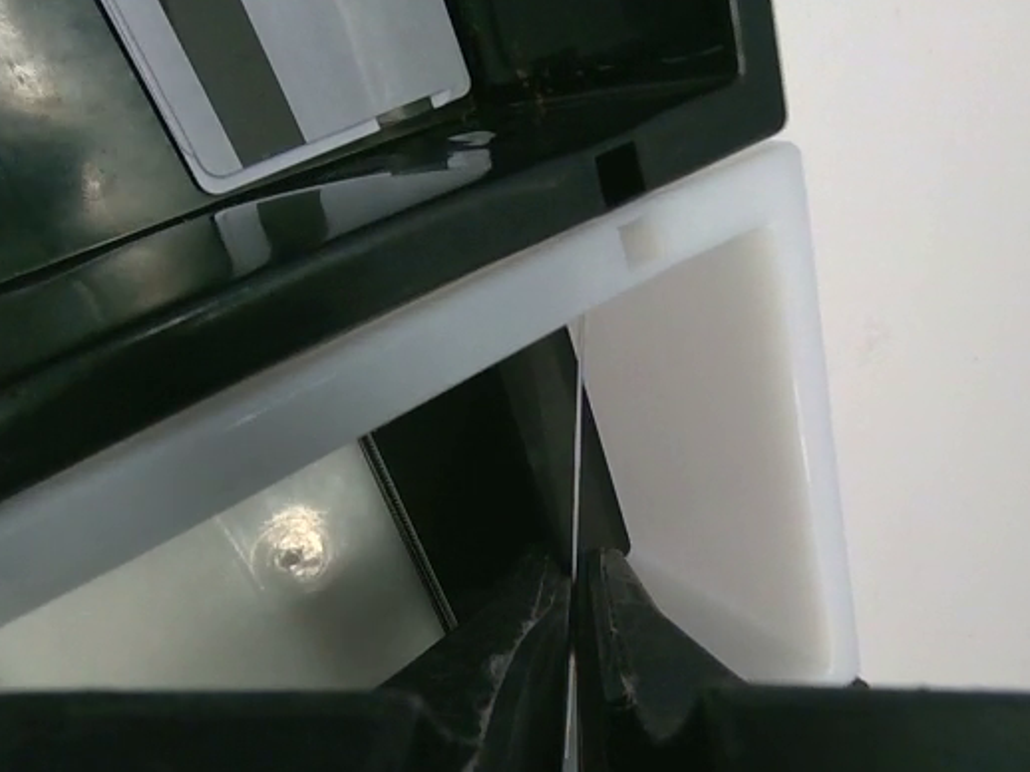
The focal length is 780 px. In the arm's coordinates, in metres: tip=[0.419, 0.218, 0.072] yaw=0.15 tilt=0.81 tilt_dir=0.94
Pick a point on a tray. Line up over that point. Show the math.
Tray: pixel (810, 444)
Spot straight below the gripper: (467, 490)
Error right in the picture ≈ 0.035 m
Error up in the picture ≈ 0.022 m
Picture right, in the arm's axes = (cos(yaw), sin(yaw)) = (cos(0.15), sin(0.15)) = (0.989, 0.149)
Picture up, in the arm's axes = (-sin(yaw), cos(yaw)) = (-0.149, 0.989)
Move = error right × picture right + error up × picture up = 0.035 × (0.989, 0.149) + 0.022 × (-0.149, 0.989) = (0.031, 0.027) m
Goal = tip + move = (0.419, 0.218) + (0.031, 0.027) = (0.450, 0.245) m
Length of the move = √(0.031² + 0.027²) = 0.041 m
Lined up to begin with (within 0.02 m)? 0.041 ≥ 0.02, so no
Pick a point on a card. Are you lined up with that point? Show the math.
Card: pixel (575, 454)
Spot straight below the gripper: (467, 490)
Error right in the picture ≈ 0.024 m
Error up in the picture ≈ 0.006 m
Picture right, in the arm's axes = (cos(yaw), sin(yaw)) = (cos(0.15), sin(0.15)) = (0.989, 0.149)
Picture up, in the arm's axes = (-sin(yaw), cos(yaw)) = (-0.149, 0.989)
Move = error right × picture right + error up × picture up = 0.024 × (0.989, 0.149) + 0.006 × (-0.149, 0.989) = (0.023, 0.010) m
Goal = tip + move = (0.419, 0.218) + (0.023, 0.010) = (0.442, 0.228) m
Length of the move = √(0.023² + 0.010²) = 0.025 m
Lined up (within 0.02 m)? 0.025 ≥ 0.02, so no
